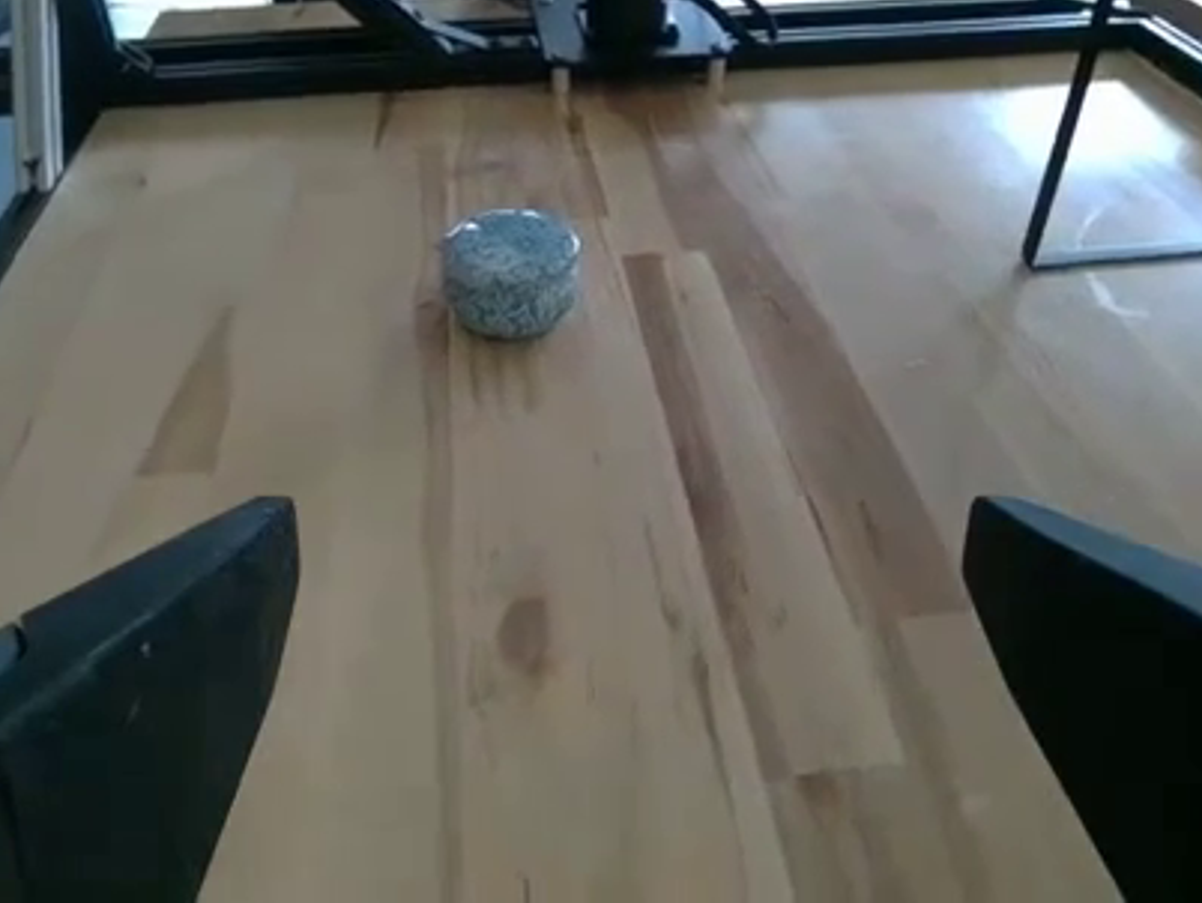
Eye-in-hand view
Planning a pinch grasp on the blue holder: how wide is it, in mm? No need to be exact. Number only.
63
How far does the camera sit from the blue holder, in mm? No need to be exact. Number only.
421
